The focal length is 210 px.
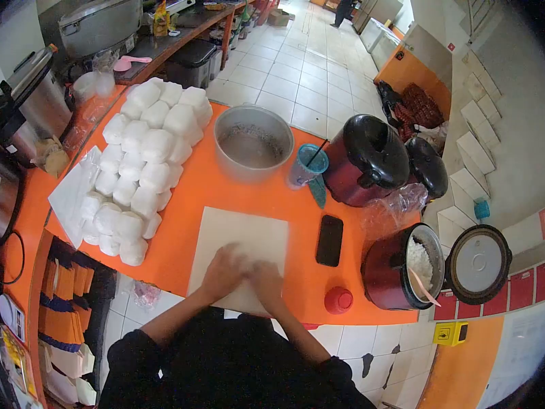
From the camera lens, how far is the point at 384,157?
53.7cm

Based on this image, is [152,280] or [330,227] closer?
[152,280]

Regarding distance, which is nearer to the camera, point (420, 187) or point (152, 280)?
point (152, 280)

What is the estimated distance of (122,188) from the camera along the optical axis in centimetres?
43.5

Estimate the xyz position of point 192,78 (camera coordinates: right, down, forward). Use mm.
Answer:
(-584, -948, 1280)

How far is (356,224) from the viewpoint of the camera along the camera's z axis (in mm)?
696

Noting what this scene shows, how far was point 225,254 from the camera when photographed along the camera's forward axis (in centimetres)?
47.5

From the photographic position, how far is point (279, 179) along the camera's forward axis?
67.9 centimetres

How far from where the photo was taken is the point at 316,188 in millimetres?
697

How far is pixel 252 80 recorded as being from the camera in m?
2.03

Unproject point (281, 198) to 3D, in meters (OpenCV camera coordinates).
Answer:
(0.030, -0.019, 0.656)

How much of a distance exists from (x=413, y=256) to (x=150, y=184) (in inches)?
32.64

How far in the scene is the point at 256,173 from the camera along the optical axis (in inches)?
26.23

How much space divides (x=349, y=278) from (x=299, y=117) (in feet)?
5.92

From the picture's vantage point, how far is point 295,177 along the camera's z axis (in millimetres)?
699

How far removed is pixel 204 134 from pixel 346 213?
559mm

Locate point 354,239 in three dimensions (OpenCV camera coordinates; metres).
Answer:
(0.281, 0.119, 0.669)

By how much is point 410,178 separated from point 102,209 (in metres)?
0.95

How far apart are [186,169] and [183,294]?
1.195ft

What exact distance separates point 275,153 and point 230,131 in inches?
6.82
